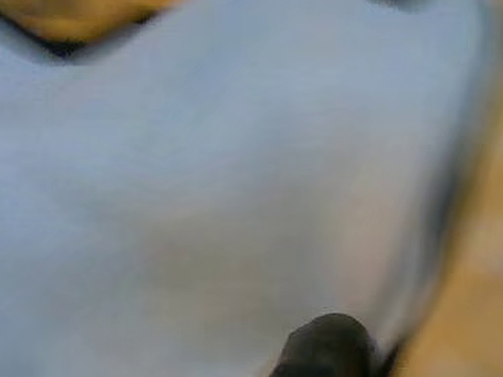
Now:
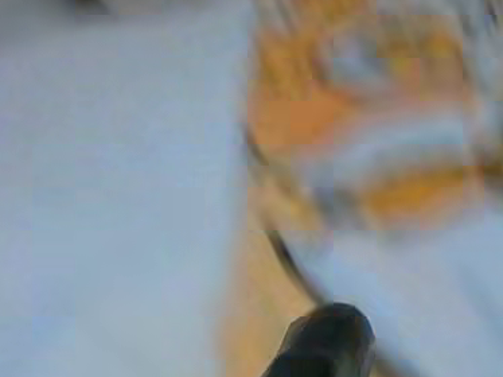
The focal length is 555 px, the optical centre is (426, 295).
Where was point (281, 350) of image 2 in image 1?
on the gripper
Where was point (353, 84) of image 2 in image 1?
out of view
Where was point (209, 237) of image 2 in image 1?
out of view
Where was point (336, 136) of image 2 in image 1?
out of view
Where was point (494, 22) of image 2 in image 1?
out of view
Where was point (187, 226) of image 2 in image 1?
out of view
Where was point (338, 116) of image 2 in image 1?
out of view
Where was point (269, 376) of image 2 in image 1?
on the gripper
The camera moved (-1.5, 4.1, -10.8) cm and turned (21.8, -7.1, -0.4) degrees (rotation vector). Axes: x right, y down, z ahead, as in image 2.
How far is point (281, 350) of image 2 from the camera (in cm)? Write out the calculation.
Same point in image 1: it moves with the camera, so can't triangulate
Depth by eye ≈ 8.4 cm
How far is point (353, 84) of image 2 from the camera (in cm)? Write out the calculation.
Same point in image 1: out of view, so can't triangulate
Depth by eye ≈ 43.8 cm
